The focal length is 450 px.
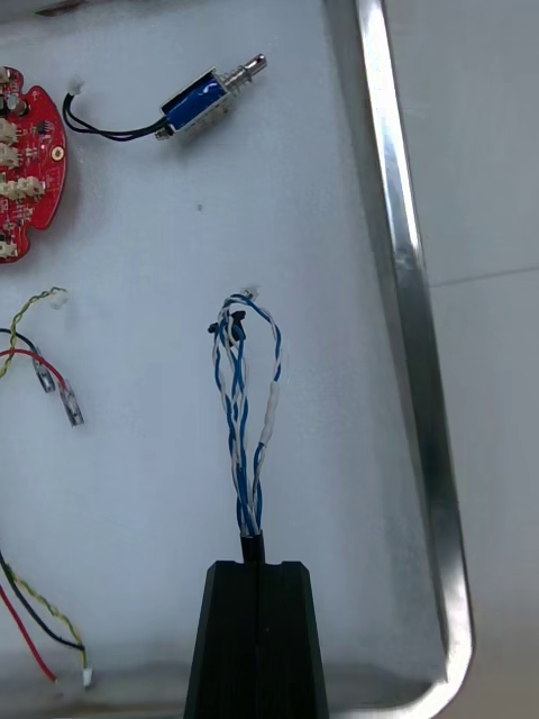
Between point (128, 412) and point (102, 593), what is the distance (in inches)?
3.40

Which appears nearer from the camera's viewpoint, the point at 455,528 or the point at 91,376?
the point at 455,528

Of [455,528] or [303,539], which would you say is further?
[303,539]

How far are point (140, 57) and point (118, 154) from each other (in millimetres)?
47

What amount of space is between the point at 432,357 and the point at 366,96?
109 millimetres

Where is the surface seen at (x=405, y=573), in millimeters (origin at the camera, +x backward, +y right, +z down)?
(-189, 63, 92)

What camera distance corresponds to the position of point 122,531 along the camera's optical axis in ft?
0.679

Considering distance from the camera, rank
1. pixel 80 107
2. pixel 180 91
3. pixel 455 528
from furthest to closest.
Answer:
pixel 80 107 > pixel 180 91 > pixel 455 528

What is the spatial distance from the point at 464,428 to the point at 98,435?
168 mm

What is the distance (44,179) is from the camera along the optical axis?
19.8 centimetres

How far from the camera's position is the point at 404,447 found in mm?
193

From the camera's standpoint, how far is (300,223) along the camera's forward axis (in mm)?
200

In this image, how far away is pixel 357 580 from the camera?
19.3 cm

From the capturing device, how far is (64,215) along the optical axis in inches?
8.37

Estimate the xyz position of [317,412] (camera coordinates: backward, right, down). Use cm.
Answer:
(-19.8, 2.5, 2.4)

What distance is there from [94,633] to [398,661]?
13.7cm

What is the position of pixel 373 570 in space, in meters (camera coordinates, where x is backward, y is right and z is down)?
(-0.192, 0.049, 0.092)

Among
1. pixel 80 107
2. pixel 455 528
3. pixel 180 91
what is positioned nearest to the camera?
pixel 455 528

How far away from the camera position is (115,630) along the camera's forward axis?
0.676 ft

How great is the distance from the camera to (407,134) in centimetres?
19.9

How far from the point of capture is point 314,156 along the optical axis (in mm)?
200

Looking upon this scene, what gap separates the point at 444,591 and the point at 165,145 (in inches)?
8.87

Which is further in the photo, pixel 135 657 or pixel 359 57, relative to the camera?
pixel 135 657
